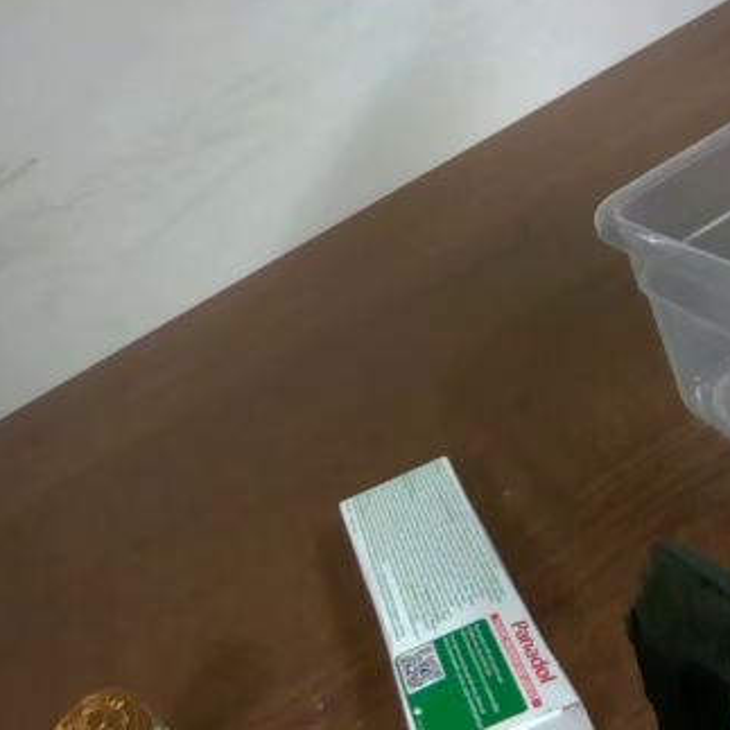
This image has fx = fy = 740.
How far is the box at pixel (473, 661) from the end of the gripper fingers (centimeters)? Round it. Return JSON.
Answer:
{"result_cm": 17}
